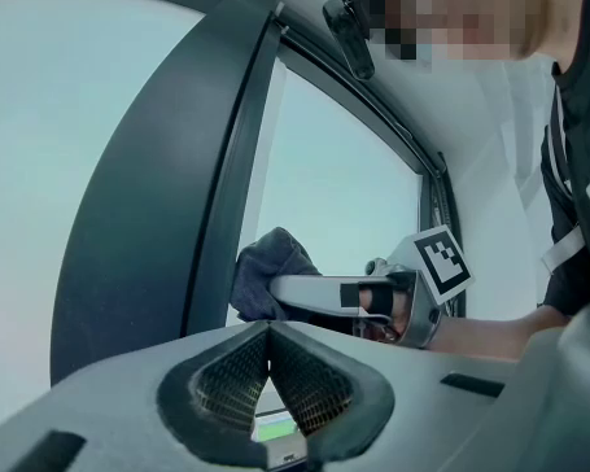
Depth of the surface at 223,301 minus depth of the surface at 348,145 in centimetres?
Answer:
about -36.3 centimetres
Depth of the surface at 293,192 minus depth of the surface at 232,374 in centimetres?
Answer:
about 32.8 centimetres
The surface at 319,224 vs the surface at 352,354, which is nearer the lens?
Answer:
the surface at 352,354
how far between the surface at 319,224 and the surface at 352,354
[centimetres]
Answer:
about 37.5 centimetres
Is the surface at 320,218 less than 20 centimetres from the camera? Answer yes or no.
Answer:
no
